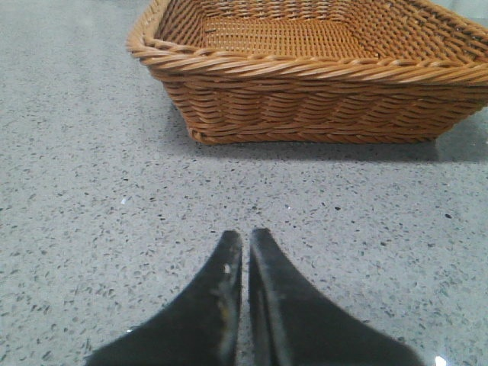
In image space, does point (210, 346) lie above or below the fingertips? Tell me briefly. In the image, point (210, 346) is below the fingertips.
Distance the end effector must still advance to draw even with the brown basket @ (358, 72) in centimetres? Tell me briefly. About 9.8 cm along the axis.
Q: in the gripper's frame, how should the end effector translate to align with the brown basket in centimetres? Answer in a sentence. Correction is 6.0 cm to the right and 5.0 cm up.
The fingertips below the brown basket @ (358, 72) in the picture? Yes.
